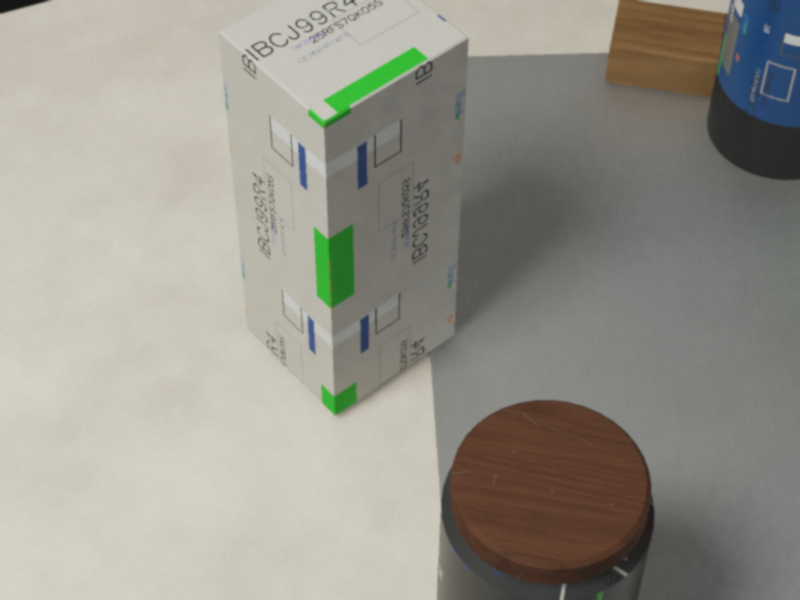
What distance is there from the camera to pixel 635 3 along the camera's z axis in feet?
3.227

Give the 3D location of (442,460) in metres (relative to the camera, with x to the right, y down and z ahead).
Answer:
(0.020, 0.075, 0.829)

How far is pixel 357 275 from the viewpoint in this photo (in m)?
0.776

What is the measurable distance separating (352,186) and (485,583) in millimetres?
174

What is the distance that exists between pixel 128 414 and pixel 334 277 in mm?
146

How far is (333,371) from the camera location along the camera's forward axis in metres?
0.815

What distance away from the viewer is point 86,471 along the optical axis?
827mm

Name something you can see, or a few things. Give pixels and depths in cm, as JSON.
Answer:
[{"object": "jar", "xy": [545, 508], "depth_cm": 66.0}, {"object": "block", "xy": [665, 47], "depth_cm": 96.2}]

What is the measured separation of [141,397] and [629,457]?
10.91 inches

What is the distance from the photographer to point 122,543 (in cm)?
80.3

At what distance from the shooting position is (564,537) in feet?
2.140

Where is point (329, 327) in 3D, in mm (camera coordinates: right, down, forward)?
(-31, 12, 791)

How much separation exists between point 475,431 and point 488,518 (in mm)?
39

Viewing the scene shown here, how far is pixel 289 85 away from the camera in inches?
27.58

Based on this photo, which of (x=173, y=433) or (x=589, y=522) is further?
(x=173, y=433)

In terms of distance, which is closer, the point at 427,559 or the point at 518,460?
the point at 518,460

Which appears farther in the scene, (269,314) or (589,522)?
(269,314)

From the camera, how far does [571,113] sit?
970 mm
